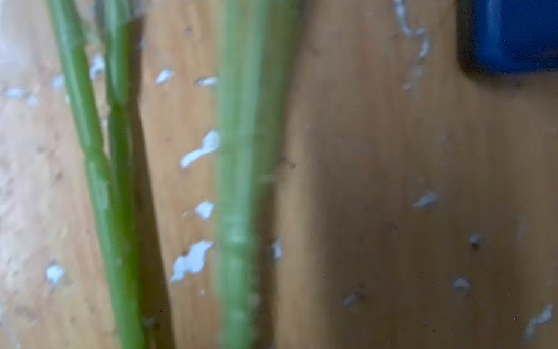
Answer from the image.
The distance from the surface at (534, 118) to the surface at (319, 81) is 5 centimetres.
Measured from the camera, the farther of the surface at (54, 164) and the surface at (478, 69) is the surface at (478, 69).
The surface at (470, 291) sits 11 centimetres from the camera.
